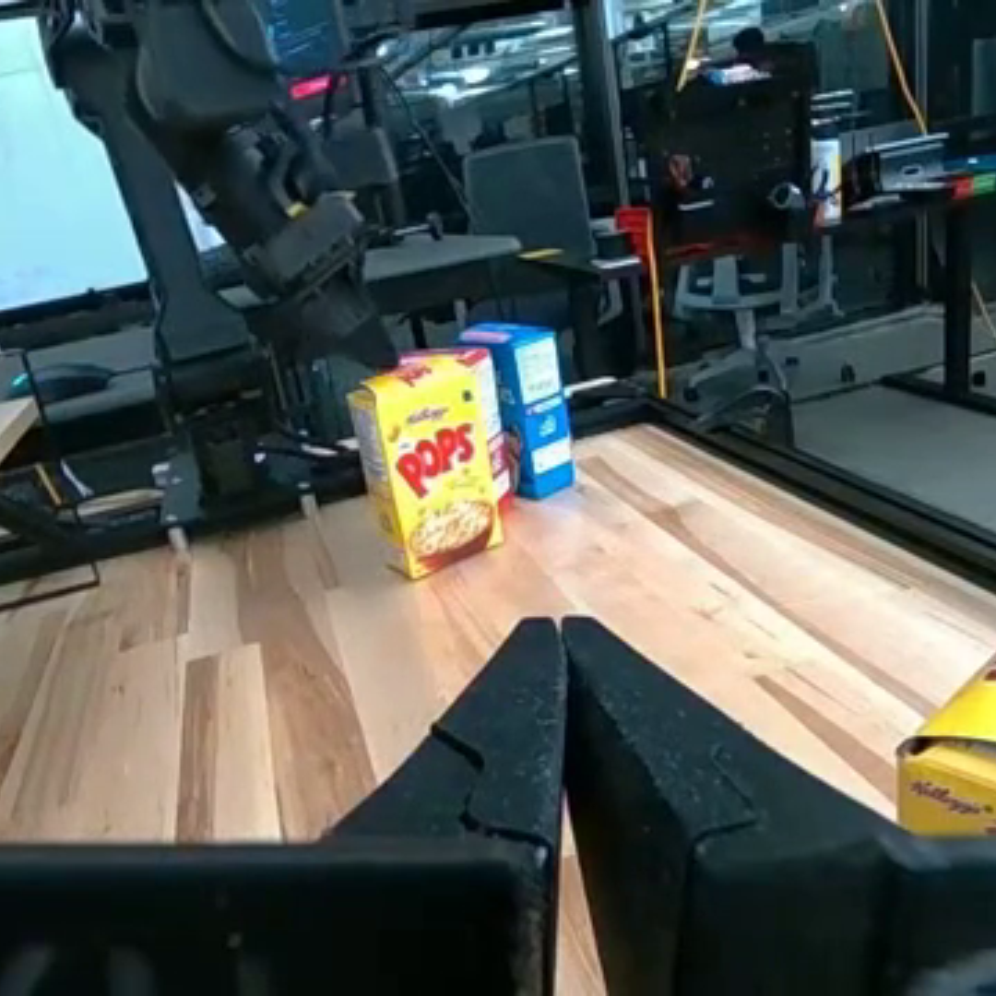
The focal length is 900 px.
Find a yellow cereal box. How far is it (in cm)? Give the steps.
Location: (419, 402)
Endpoints: (412, 359), (455, 559)
Span in the image = sqrt((455 - 412)^2 + (559 - 359)^2) = 205 px
True span ≈ 13.7 cm
Distance from the camera = focal length * true span / span in the image = 900 * 13.7 / 205 = 60.1 cm
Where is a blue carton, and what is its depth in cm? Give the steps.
Location: (524, 347)
Endpoints: (502, 324), (563, 485)
Span in the image = sqrt((563 - 502)^2 + (485 - 324)^2) = 172 px
True span ≈ 13.2 cm
Distance from the camera = focal length * true span / span in the image = 900 * 13.2 / 172 = 69.1 cm
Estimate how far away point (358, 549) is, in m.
0.660
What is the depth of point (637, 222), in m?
2.513
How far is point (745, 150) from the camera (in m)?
2.365
